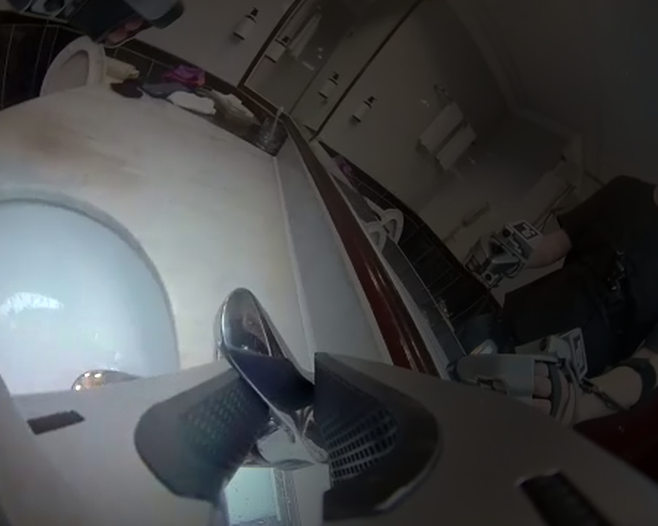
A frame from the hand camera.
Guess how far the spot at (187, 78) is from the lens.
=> About 66.8 centimeters from the camera.
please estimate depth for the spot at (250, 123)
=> Roughly 77.8 centimeters.
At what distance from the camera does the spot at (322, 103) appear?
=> Approximately 108.8 centimeters.
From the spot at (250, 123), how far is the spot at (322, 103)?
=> About 54.7 centimeters, straight-line.
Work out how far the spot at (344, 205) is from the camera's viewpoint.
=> It's roughly 32.3 centimeters from the lens.
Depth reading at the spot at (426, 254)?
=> Roughly 170.5 centimeters from the viewpoint.
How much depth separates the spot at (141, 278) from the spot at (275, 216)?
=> I'd say 26.1 centimeters.
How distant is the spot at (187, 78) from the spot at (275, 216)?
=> Around 92.5 centimeters.
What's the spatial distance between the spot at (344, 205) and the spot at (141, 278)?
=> It's about 27.7 centimeters.
